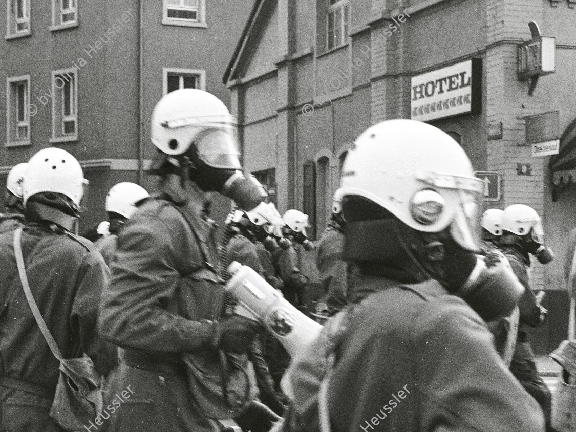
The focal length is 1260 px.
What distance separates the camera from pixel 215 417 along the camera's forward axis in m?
4.16

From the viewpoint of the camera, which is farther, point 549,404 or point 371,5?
point 371,5

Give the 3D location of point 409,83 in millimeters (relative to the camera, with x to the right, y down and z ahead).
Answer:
(2213, -2414, 22835)

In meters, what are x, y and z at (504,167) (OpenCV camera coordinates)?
(3.32, -0.75, 19.24)

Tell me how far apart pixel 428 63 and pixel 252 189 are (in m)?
18.2

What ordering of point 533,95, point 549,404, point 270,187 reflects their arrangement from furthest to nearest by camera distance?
1. point 270,187
2. point 533,95
3. point 549,404

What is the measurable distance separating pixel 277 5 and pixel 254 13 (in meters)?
0.86

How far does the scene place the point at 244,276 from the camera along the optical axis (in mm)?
3880

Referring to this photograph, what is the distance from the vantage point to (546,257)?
35.5 feet

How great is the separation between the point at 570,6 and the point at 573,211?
3.16m

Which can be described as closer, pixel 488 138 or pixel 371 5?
pixel 488 138

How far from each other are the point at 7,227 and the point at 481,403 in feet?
22.6

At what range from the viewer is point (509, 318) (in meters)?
8.35

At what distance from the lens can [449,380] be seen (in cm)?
241

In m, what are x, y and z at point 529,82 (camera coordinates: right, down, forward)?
(3.71, -2.06, 19.24)

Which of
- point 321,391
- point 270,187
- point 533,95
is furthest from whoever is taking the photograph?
point 270,187

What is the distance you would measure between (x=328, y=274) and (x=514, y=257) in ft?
7.22

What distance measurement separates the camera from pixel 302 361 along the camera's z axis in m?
2.80

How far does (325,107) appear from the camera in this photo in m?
26.7

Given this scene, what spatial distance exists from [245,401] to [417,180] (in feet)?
6.07

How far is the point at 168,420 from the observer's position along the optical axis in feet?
13.5

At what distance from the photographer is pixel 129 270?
13.6 feet

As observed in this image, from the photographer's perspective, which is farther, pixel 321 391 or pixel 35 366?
pixel 35 366
